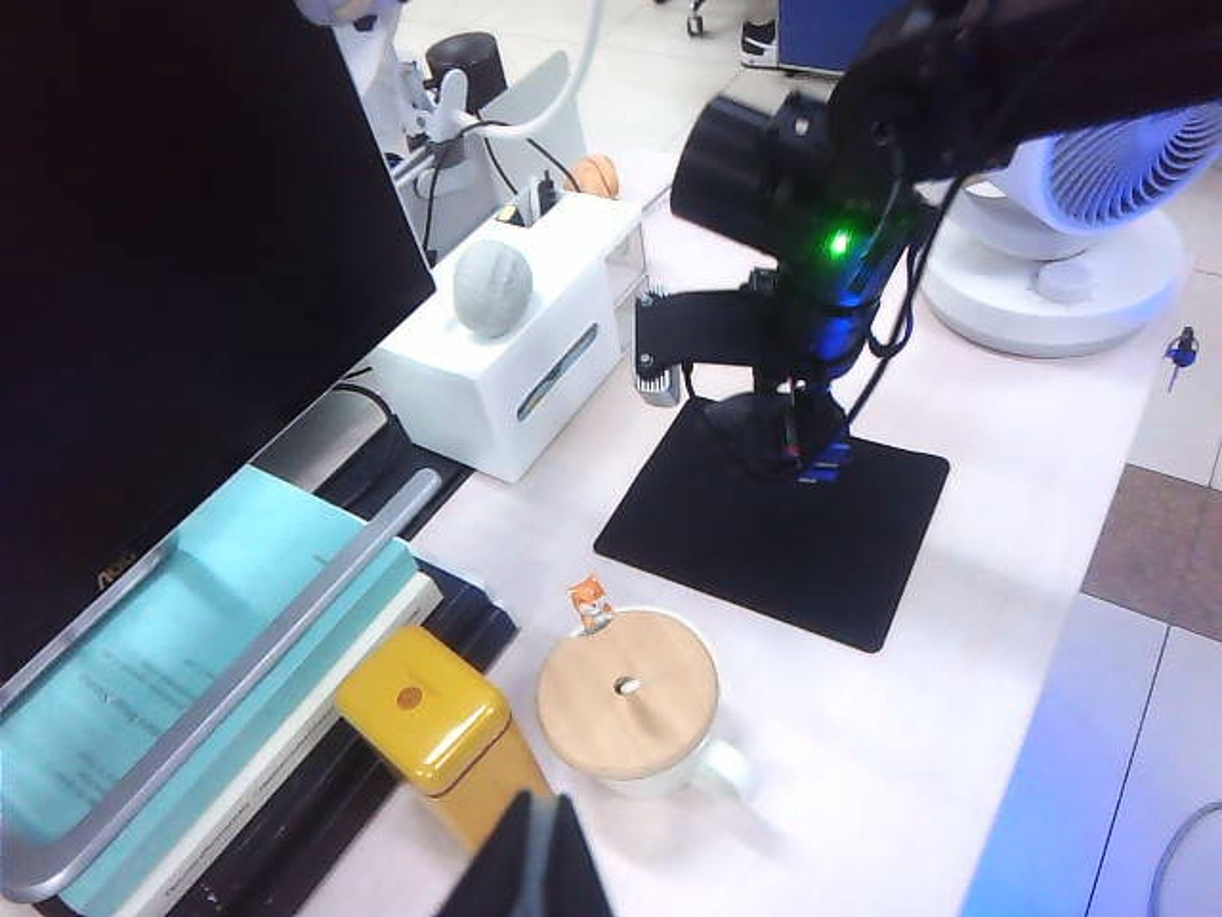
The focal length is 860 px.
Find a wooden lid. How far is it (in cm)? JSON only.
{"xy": [625, 698], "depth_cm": 48.1}
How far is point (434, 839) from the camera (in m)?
0.530
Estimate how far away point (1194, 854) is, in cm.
103.8
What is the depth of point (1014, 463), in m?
0.651
